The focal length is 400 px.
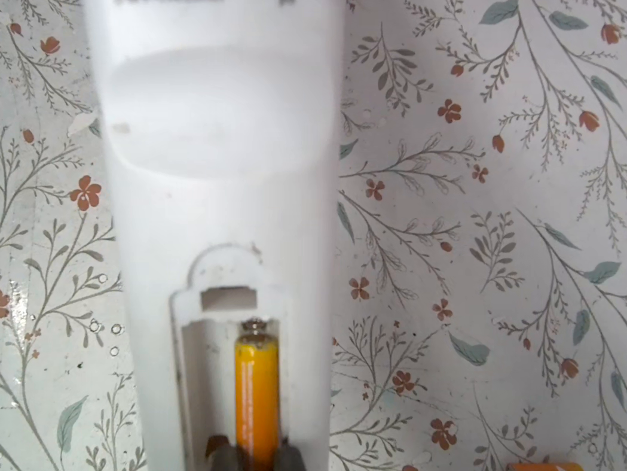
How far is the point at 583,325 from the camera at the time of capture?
288mm

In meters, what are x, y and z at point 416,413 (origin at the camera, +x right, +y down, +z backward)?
(0.059, 0.100, -0.251)

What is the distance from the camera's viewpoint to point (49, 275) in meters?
0.217

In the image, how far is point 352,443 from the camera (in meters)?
0.239

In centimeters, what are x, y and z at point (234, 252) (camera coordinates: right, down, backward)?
(-1.6, 0.3, -7.7)

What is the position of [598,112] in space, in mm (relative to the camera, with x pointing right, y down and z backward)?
(203, -83, -325)

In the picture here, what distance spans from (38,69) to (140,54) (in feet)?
0.779

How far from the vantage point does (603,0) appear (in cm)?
34.8

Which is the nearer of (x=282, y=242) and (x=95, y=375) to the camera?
(x=282, y=242)

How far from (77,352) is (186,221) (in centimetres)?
18.9

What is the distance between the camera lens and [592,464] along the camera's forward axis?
27.0 cm

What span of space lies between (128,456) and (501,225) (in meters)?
0.269

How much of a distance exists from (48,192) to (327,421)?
0.721ft

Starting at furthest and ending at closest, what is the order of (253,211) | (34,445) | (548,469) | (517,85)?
(517,85), (548,469), (34,445), (253,211)

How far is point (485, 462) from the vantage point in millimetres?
255

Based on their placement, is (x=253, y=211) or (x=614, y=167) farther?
(x=614, y=167)

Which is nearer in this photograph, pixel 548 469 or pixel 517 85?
pixel 548 469

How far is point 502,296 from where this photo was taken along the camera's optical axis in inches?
10.98

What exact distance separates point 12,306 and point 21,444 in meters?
0.071

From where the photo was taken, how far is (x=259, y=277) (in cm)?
8.0

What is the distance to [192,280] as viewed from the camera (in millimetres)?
77

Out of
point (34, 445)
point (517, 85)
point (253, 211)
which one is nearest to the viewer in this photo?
point (253, 211)
